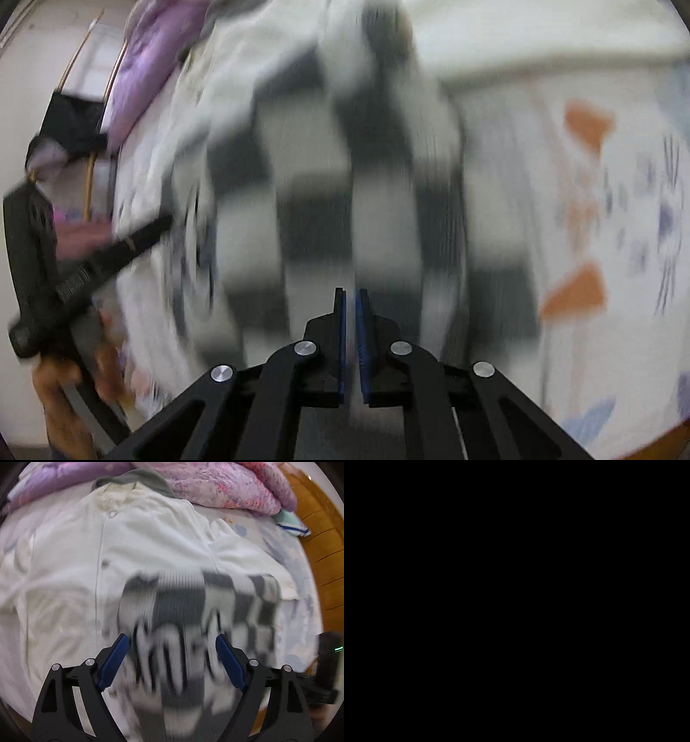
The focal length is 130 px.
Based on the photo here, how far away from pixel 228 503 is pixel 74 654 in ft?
1.986

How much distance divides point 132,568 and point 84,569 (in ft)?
0.319

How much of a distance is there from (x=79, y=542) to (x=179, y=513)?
0.244 m

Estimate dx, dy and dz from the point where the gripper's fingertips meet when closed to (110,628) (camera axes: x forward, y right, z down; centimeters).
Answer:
(7.4, -10.4, 0.9)

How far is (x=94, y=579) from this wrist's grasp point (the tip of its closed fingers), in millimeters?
177

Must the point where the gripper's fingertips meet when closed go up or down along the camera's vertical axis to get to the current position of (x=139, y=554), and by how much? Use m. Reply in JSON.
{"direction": "up", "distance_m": 0.126}

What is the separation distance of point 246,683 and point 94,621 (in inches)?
8.90

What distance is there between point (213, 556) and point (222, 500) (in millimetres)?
260

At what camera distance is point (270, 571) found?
1.167 ft

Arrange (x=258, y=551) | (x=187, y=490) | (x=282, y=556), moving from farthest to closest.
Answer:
1. (x=282, y=556)
2. (x=258, y=551)
3. (x=187, y=490)

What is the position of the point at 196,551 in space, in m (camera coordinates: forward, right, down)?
(0.276, 0.053, -0.112)

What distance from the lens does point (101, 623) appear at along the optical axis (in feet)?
0.662

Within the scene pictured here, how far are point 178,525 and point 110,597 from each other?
8.54 inches

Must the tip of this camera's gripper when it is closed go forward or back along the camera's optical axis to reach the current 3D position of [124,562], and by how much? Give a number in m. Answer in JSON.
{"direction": "forward", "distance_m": 0.099}

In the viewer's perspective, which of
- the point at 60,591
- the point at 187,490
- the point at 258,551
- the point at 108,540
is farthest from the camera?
the point at 258,551

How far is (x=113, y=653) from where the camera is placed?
8.3 centimetres

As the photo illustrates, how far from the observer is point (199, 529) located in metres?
0.302

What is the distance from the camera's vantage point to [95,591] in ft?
0.676

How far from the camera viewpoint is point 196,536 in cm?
29.0

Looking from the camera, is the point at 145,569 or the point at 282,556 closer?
the point at 145,569

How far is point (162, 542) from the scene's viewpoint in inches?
10.01

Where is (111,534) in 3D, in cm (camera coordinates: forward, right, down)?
(22.9, -12.6, -14.1)

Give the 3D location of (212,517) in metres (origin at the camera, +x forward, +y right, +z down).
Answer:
(0.346, 0.125, -0.267)

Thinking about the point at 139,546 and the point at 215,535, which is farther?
the point at 215,535

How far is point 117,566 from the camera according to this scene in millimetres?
224

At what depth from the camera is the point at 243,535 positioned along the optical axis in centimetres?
37.5

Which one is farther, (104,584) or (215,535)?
(215,535)
